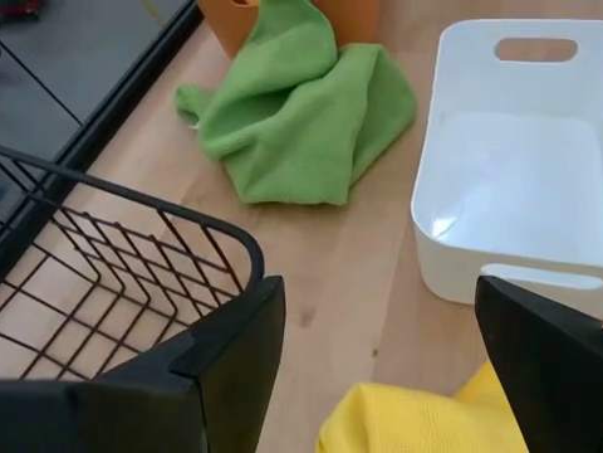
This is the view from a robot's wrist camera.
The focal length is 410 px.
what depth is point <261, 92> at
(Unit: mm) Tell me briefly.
334 mm from the camera.

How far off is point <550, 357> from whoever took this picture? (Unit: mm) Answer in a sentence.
The camera is 69 mm from point <550, 357>.

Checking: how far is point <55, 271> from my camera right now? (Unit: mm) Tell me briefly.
Maybe 345 mm.

